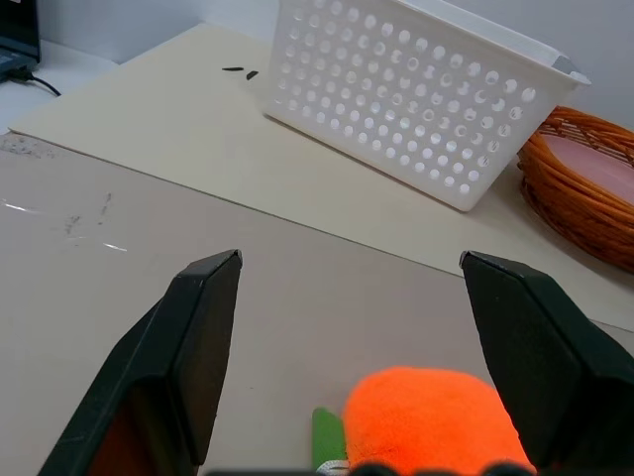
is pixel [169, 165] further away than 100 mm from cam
yes

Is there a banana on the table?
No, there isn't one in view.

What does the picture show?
A gripper's two dark fingers reach over a table with a bright orange fuzzy object, a white perforated basket and a brown woven basket.

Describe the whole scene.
Two dark gripper fingers extend over a greyish tabletop, with a bright orange fuzzy object and something green near the bottom. Behind them, a white plastic basket with round holes and a brown woven basket sit on a cream-coloured surface. Part of a dark device with a cable is visible at the upper left, and a pale wall is in the background.

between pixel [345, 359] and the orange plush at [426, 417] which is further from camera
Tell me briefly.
That would be pixel [345, 359].

